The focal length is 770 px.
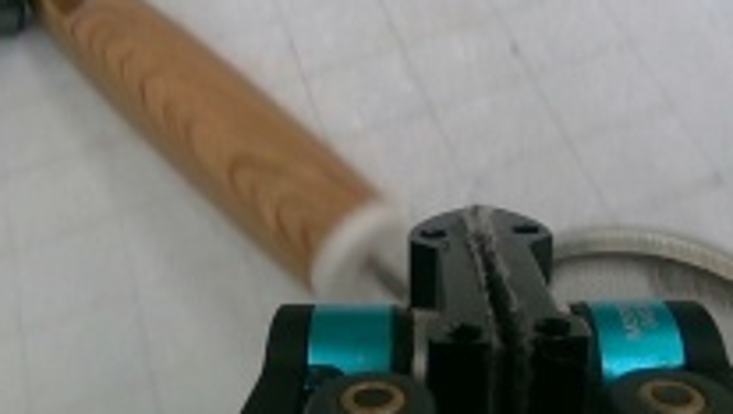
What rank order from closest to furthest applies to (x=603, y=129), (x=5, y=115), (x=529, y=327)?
(x=529, y=327), (x=603, y=129), (x=5, y=115)

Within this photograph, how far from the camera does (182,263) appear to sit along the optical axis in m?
0.157

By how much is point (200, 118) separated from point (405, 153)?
43mm

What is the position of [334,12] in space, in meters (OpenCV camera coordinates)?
(-0.007, -0.047, 0.187)

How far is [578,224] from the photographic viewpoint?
149mm

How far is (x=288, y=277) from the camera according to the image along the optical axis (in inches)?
5.98

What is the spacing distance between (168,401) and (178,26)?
3.24 inches

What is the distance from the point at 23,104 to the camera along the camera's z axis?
186mm

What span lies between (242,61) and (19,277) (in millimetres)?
69

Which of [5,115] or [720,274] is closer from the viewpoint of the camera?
[720,274]

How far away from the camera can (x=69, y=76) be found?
188 mm

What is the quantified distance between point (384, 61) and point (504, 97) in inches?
1.15

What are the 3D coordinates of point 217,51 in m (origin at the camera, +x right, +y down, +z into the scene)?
(-0.035, -0.037, 0.186)

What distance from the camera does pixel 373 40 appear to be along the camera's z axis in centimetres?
18.1

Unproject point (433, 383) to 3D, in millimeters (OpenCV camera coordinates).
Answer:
(7, 18, 78)

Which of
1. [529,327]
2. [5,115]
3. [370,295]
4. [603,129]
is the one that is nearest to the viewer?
[529,327]

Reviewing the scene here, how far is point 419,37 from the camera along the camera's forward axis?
18.0 cm

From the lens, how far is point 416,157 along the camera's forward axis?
0.534 feet

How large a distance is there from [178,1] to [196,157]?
61mm

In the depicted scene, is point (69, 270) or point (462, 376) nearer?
point (462, 376)

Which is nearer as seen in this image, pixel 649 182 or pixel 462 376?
pixel 462 376

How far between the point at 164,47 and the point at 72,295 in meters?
0.055

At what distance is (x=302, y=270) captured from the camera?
5.56 inches
